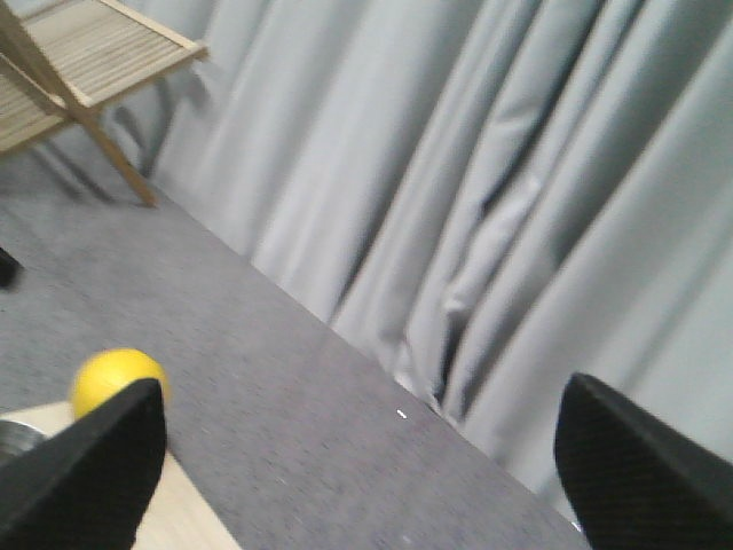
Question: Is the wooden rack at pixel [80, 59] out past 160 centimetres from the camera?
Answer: No.

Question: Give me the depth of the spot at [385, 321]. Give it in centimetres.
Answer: The depth is 70.3 centimetres.

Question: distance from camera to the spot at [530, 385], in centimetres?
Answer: The spot at [530, 385] sits about 60.3 centimetres away.

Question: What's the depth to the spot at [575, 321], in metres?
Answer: 0.573 metres, roughly.

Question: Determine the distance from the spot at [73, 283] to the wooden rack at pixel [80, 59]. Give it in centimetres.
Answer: Straight line: 43.5 centimetres.

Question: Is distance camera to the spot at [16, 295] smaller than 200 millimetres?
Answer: No.

